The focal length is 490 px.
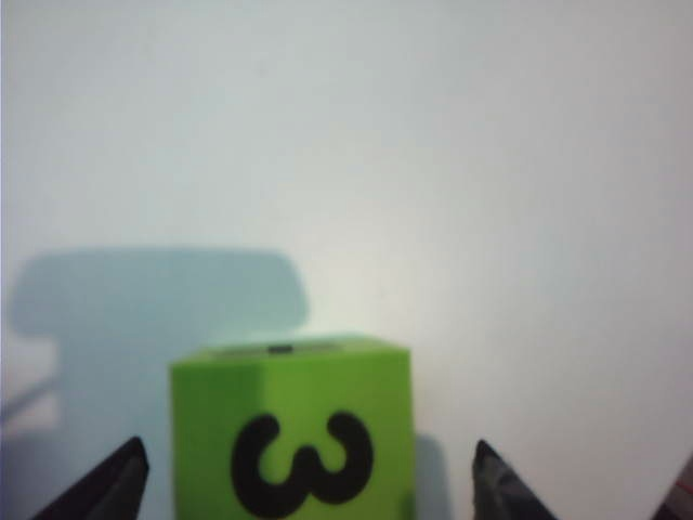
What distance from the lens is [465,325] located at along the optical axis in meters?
0.160

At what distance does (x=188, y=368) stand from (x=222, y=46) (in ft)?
0.339

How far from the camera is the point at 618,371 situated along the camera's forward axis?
0.166 meters

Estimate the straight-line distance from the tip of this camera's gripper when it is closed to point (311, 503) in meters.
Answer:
0.015

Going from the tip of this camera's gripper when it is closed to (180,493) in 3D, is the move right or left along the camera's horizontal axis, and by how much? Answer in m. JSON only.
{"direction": "left", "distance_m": 0.026}

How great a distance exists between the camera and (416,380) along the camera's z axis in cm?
15.7

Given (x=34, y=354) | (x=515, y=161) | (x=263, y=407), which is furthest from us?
(x=515, y=161)

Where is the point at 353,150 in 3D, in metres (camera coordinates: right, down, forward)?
(-0.001, -0.036, 0.158)

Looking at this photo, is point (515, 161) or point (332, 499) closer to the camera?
point (332, 499)

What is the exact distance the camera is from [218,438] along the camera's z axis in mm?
101

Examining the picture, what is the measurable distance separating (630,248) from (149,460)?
0.553ft

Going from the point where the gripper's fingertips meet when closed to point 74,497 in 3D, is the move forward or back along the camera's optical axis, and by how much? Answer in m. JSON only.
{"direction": "back", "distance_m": 0.017}

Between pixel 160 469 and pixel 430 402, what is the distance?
0.084 m

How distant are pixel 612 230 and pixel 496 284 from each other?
0.045 m

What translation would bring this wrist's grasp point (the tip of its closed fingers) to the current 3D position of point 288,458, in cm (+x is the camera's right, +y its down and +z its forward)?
(-0.5, 0.3, 0.8)

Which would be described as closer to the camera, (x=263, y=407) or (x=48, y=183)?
(x=263, y=407)

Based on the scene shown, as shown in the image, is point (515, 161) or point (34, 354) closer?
point (34, 354)

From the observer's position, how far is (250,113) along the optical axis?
15.4 centimetres

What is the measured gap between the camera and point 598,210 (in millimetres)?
168

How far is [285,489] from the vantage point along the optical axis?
0.102 m

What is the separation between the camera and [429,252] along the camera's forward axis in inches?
6.28

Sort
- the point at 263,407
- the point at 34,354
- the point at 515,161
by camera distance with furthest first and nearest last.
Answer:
the point at 515,161 → the point at 34,354 → the point at 263,407

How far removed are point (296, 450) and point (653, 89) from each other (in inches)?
6.64

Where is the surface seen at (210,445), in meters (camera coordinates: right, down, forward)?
(-0.030, 0.038, 0.101)

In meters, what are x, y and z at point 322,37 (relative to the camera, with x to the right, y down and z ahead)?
(-0.011, -0.072, 0.158)

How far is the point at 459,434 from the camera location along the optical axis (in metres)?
0.158
